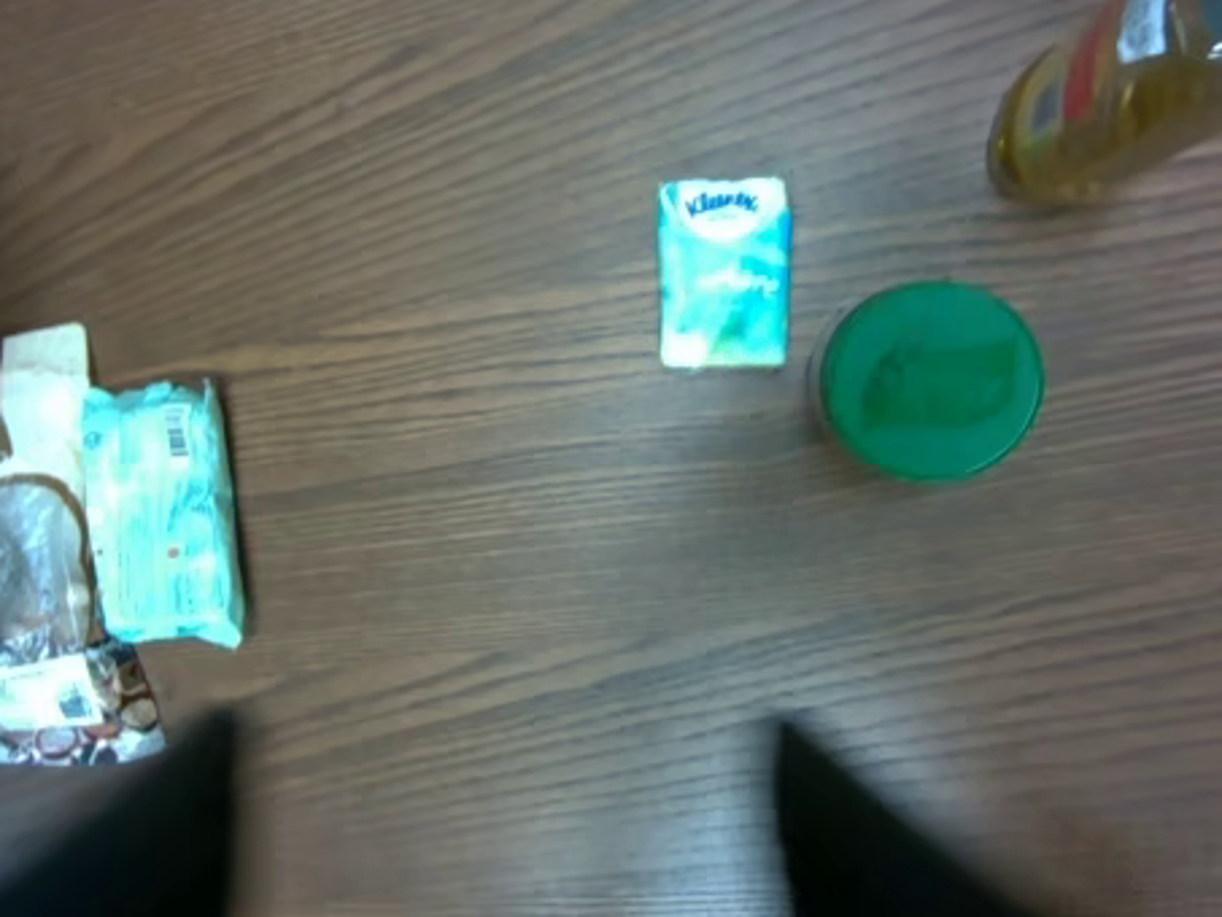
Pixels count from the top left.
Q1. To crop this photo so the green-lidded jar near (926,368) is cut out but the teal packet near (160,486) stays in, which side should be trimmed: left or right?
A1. Right

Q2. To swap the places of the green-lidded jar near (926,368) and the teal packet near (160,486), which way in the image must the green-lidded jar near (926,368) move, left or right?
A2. Left

